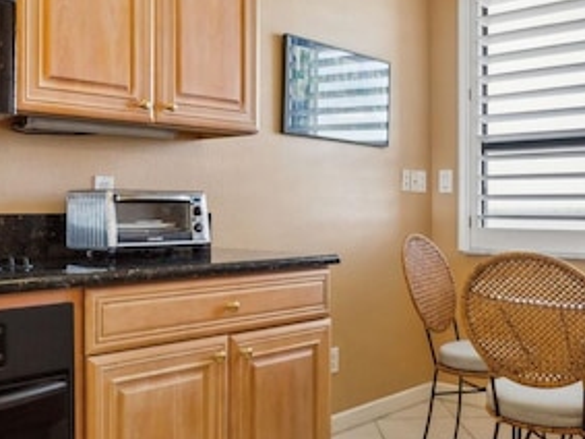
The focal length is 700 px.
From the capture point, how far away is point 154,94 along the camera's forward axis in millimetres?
2237

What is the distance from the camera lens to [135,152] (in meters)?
2.57

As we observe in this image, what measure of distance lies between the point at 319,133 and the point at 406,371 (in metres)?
1.42

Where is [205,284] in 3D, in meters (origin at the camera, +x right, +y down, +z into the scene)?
(-0.25, 0.18, 1.98)

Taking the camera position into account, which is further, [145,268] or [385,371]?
[385,371]

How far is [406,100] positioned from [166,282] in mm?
2346

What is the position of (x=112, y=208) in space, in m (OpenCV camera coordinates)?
(-0.55, -0.04, 2.15)

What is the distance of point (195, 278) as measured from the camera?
6.40 feet

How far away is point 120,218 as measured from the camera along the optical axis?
2206 millimetres

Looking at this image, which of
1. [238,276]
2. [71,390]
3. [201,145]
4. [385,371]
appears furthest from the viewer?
[385,371]

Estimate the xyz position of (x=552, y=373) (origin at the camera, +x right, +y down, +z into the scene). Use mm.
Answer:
(771, 456, 2079)

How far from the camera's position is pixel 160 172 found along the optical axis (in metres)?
2.64

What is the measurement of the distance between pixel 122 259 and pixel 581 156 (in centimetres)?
241

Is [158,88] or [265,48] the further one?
[265,48]

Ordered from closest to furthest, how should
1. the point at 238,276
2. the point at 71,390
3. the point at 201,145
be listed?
1. the point at 71,390
2. the point at 238,276
3. the point at 201,145

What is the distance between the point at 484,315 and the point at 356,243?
54.6 inches

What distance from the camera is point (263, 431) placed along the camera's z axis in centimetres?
215

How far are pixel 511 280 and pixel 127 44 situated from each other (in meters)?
1.36

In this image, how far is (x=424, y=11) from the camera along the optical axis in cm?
399

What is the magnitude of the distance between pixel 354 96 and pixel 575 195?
1204 mm

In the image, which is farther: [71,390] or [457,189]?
[457,189]

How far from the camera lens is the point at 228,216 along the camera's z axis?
288cm

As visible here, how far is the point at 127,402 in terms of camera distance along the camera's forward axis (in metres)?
1.81
